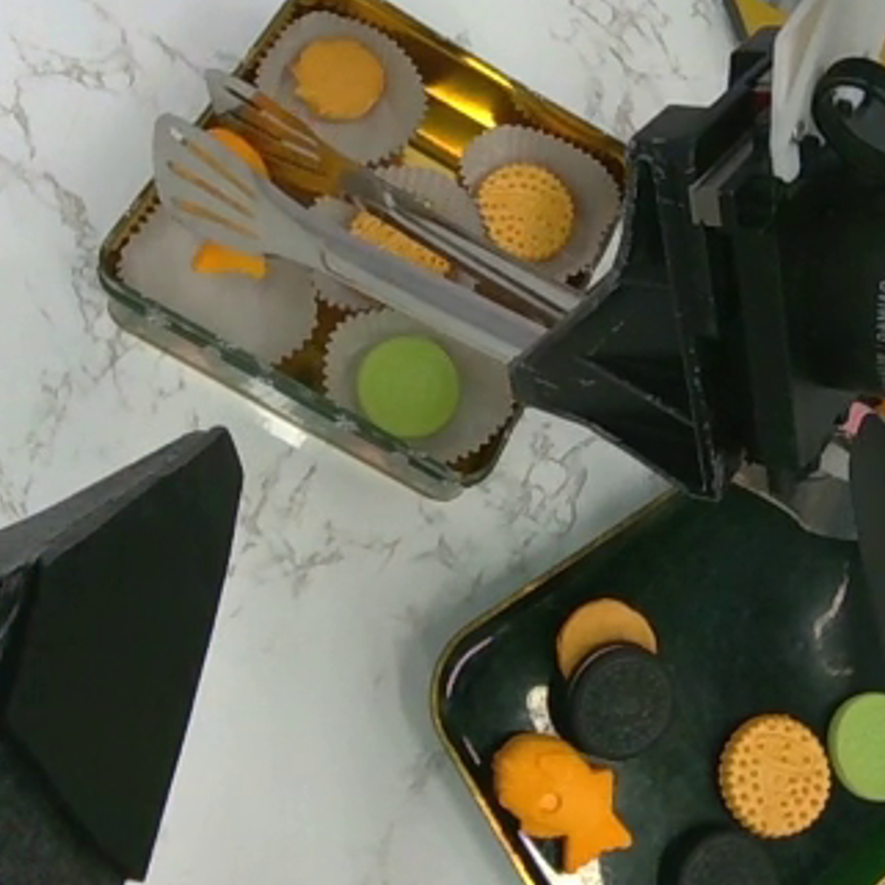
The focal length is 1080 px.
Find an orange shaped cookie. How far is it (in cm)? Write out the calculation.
Position in the image: (555, 795)
Opposite edges: (508, 743), (613, 848)
Size in the image = √((613 − 508)² + (848 − 743)²) = 148 px
True size ≈ 6.0 cm
Depth = focal length × true size ÷ size in the image = 1080 × 6.0 ÷ 148 = 43.8 cm
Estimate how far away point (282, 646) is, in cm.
42.5
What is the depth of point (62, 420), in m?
0.428
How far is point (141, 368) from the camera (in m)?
0.443
